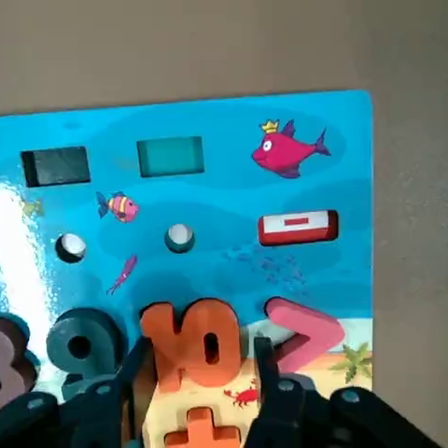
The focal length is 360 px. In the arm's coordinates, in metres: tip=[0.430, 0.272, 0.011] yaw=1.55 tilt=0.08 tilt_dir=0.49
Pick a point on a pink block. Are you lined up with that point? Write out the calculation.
Pink block: at (318, 330)
Where the gripper would land: (208, 352)
Offset right in the picture ≈ 0.048 m
Offset up in the picture ≈ 0.008 m
Picture right, in the arm's axes = (cos(yaw), sin(yaw)) = (cos(1.55), sin(1.55)) = (0.021, 1.000)
Picture up, in the arm's axes = (-sin(yaw), cos(yaw)) = (-1.000, 0.021)
Move = offset right × picture right + offset up × picture up = 0.048 × (0.021, 1.000) + 0.008 × (-1.000, 0.021) = (-0.007, 0.048) m
New position = tip + move = (0.430, 0.272) + (-0.007, 0.048) = (0.423, 0.320) m
Length of the move = √((-0.007)² + 0.048²) = 0.049 m
Lined up (within 0.02 m)? 0.049 ≥ 0.02, so no
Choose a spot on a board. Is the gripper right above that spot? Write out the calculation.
Board: at (111, 210)
Where the gripper would land: (208, 352)
Offset right in the picture ≈ -0.038 m
Offset up in the picture ≈ 0.061 m
Picture right, in the arm's axes = (cos(yaw), sin(yaw)) = (cos(1.55), sin(1.55)) = (0.021, 1.000)
Picture up, in the arm's axes = (-sin(yaw), cos(yaw)) = (-1.000, 0.021)
Move = offset right × picture right + offset up × picture up = -0.038 × (0.021, 1.000) + 0.061 × (-1.000, 0.021) = (-0.062, -0.037) m
New position = tip + move = (0.430, 0.272) + (-0.062, -0.037) = (0.368, 0.235) m
Length of the move = √((-0.062)² + (-0.037)²) = 0.072 m
Lined up (within 0.02 m)? 0.072 ≥ 0.02, so no
